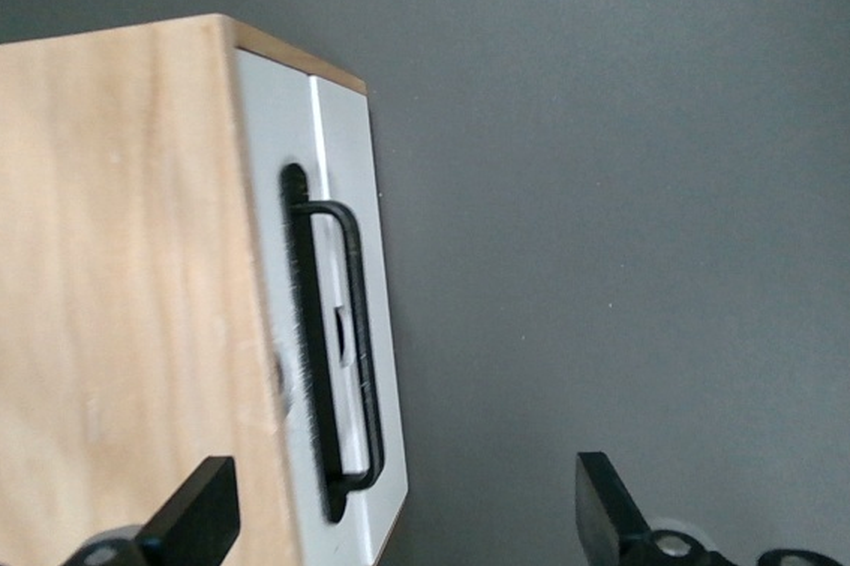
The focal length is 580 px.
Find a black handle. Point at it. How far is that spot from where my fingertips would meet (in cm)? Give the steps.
Where the fingertips would meet: pixel (408, 492), depth ≈ 16.4 cm
Black handle: pixel (339, 484), depth ≈ 33.2 cm
Forward = object depth - fingertip depth = 33.2 - 16.4 = 16.8 cm
Right of the fingertips ≈ -5.0 cm
Down from the fingertips ≈ 5.9 cm
Distance = √(forward² + right² + down²) = √(16.8² + (-5.0)² + 5.9²) = 18.5 cm
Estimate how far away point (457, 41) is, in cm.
43.4
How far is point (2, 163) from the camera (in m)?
0.276
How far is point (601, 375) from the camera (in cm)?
45.6
